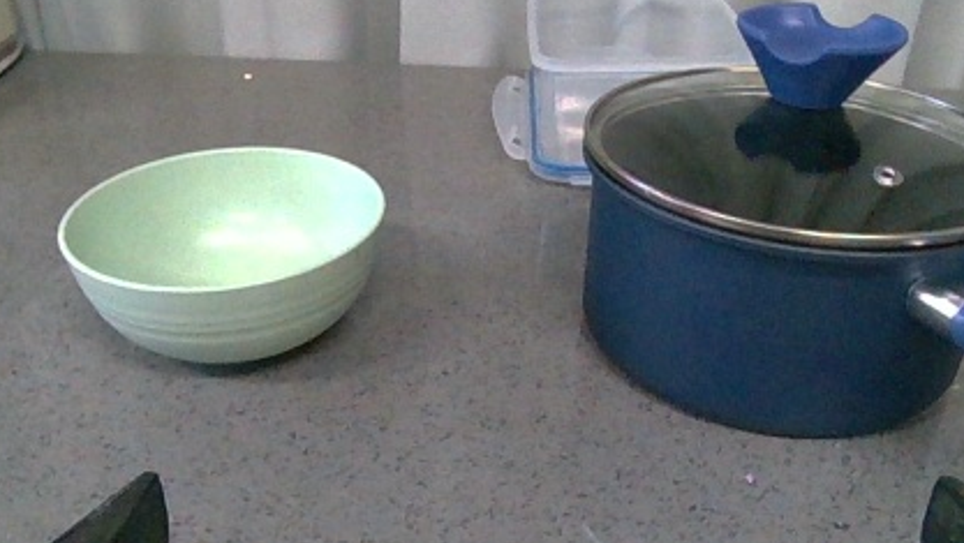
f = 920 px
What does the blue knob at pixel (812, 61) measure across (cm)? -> about 4.7 centimetres
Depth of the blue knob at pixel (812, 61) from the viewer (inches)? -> about 12.9 inches
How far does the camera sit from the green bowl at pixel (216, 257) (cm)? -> about 44.0 centimetres
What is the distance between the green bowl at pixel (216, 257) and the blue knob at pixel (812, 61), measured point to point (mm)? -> about 275 millimetres
